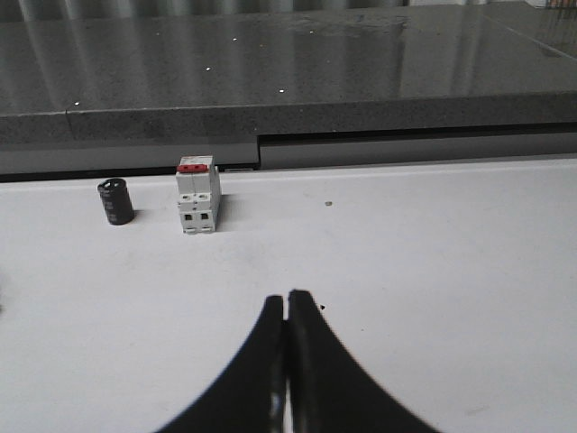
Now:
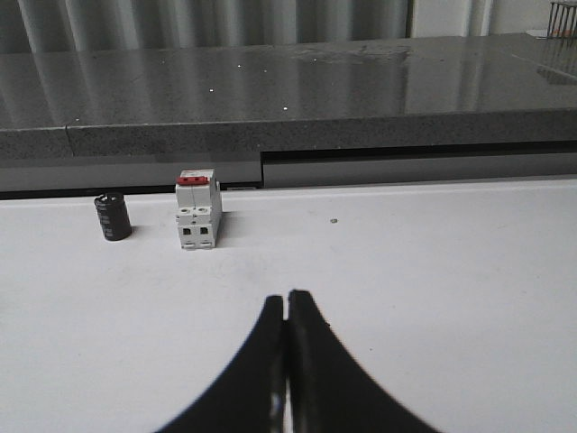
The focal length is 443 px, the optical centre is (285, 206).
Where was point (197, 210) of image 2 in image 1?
[198, 197]
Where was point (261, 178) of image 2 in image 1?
[257, 159]
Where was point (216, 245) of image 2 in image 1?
[216, 229]
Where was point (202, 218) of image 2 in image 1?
[202, 205]
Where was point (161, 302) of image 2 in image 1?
[167, 286]
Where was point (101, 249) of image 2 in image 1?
[106, 234]
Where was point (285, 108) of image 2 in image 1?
[281, 91]
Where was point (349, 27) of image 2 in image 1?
out of view
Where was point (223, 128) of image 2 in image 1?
[220, 112]
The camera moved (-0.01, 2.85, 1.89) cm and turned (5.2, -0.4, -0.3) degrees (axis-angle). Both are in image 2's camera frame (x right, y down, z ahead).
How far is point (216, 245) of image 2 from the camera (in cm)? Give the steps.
Same point in image 1: (216, 229)
Lens distortion: small
Corrected for the turn = (216, 229) rotated by (-5.2, 0.4, 0.3) degrees = (218, 269)
Shift in y = 269 − 245 = 24 px
Pixels from centre = 269 − 206 = 63 px
Depth = (focal length × move down − pixels from centre × move ahead) ÷ shift = (443 × 2.85 − 63 × 1.89) ÷ 24 = (1262.55 − 119.07) ÷ 24 = 1143.48 ÷ 24 = 47.6 cm
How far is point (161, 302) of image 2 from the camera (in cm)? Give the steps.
Same point in image 1: (167, 286)
Lens distortion: small
Corrected for the turn = (167, 286) rotated by (-5.2, 0.4, 0.3) degrees = (167, 328)
Shift in y = 328 − 302 = 26 px
Pixels from centre = 328 − 206 = 122 px
Depth = (focal length × move down − pixels from centre × move ahead) ÷ shift = (443 × 2.85 − 122 × 1.89) ÷ 26 = (1262.55 − 230.58) ÷ 26 = 1031.97 ÷ 26 = 39.7 cm
